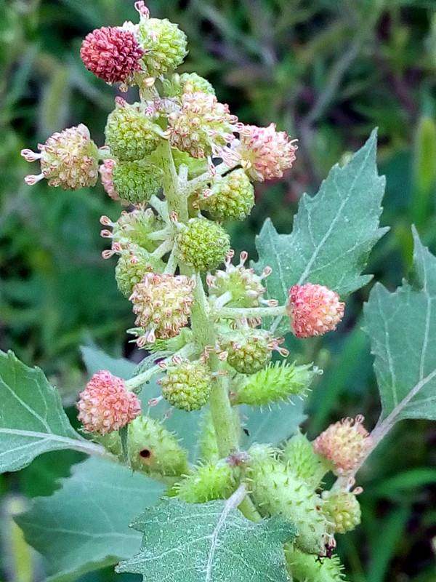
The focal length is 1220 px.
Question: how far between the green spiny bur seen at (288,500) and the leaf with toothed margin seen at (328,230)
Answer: 4 cm

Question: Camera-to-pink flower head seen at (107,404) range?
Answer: 15 cm

